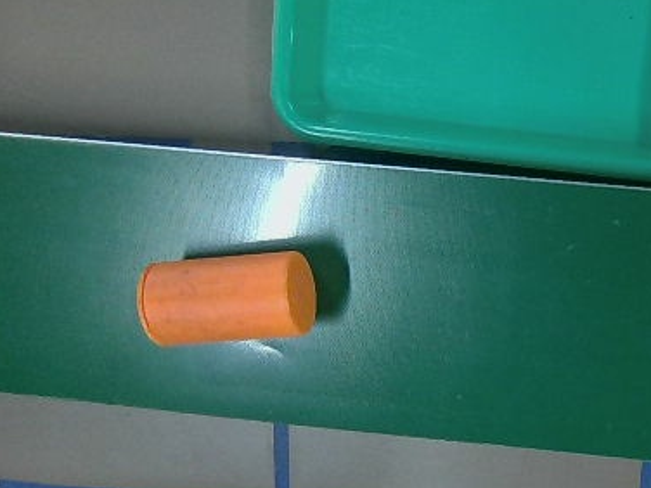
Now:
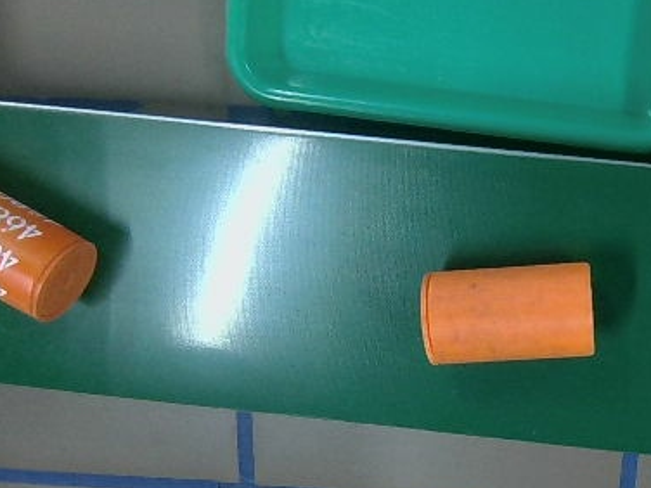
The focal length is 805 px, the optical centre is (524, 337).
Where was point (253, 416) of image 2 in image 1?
[289, 432]
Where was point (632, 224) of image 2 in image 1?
[647, 244]
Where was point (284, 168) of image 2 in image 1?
[325, 196]
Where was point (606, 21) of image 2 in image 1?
[621, 62]
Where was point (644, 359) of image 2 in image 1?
out of view
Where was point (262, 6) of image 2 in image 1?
[305, 51]
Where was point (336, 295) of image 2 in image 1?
[371, 313]
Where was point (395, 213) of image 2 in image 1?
[427, 237]
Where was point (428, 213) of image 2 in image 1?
[457, 236]
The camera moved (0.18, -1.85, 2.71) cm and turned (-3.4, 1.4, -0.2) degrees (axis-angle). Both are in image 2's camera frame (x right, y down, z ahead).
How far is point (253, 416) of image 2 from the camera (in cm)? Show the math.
In image 1: (289, 432)
Lens distortion: small
With the camera's turn undone = (289, 432) rotated by (3.4, -1.4, 0.2) degrees = (269, 384)
Parallax in y = 384 - 416 = -32 px
Pixels from centre = 384 - 337 = 47 px
Depth = (focal length * move down - pixels from centre * move ahead) / parallax = (805 * (-1.85) - 47 * 2.71) / (-32) = (-1489.25 - 127.37) / (-32) = -1616.62 / (-32) = 50.5 cm
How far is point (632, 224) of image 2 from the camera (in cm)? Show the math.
In image 1: (647, 244)
Lens distortion: small
With the camera's turn undone = (647, 244) rotated by (3.4, -1.4, 0.2) degrees = (628, 196)
Parallax in y = 196 - 224 = -28 px
Pixels from centre = 196 - 337 = -141 px
Depth = (focal length * move down - pixels from centre * move ahead) / parallax = (805 * (-1.85) - (-141) * 2.71) / (-28) = (-1489.25 - (-382.11)) / (-28) = -1107.14 / (-28) = 39.5 cm
